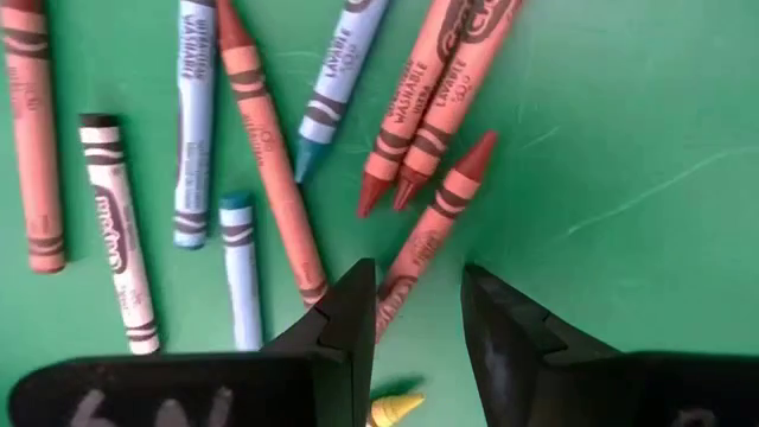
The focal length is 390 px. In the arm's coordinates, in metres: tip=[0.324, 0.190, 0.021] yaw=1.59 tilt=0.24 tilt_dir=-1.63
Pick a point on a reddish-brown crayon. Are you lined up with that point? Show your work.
Reddish-brown crayon: pixel (438, 225)
Spot straight below the gripper: (421, 280)
Offset right in the picture: about 0.004 m
Offset up in the picture: about 0.019 m
Picture right, in the arm's axes = (cos(yaw), sin(yaw)) = (cos(1.59), sin(1.59)) = (-0.019, 1.000)
Picture up, in the arm's axes = (-sin(yaw), cos(yaw)) = (-1.000, -0.019)
Move = offset right * picture right + offset up * picture up = 0.004 * (-0.019, 1.000) + 0.019 * (-1.000, -0.019) = (-0.019, 0.004) m
New position = tip + move = (0.324, 0.190) + (-0.019, 0.004) = (0.305, 0.194) m
Length of the move = sqrt((-0.019)^2 + 0.004^2) = 0.019 m
Lined up (within 0.02 m)? 0.019 < 0.02, so yes
